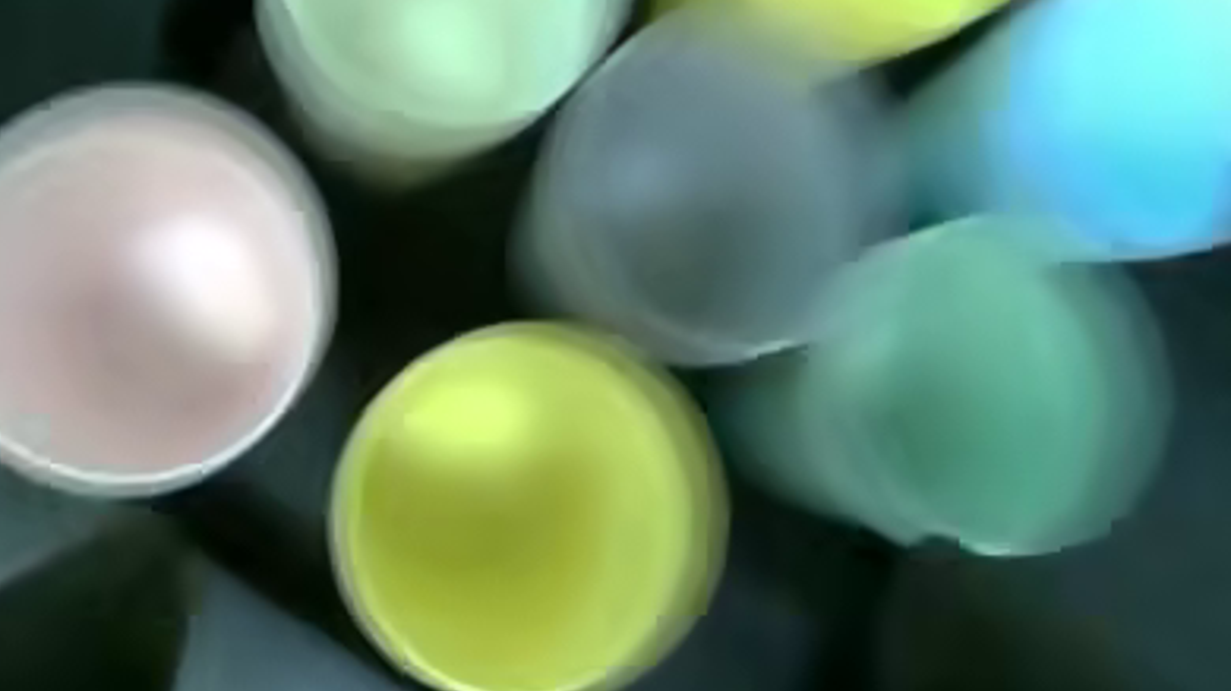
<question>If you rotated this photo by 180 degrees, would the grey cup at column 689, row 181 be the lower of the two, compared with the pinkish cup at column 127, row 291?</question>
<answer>yes</answer>
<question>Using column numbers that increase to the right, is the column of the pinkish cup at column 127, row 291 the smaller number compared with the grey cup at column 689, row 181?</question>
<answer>yes</answer>
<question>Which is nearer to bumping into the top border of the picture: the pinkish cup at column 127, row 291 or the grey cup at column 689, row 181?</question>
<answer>the grey cup</answer>
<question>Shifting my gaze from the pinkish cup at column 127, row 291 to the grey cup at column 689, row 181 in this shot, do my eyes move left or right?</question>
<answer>right</answer>
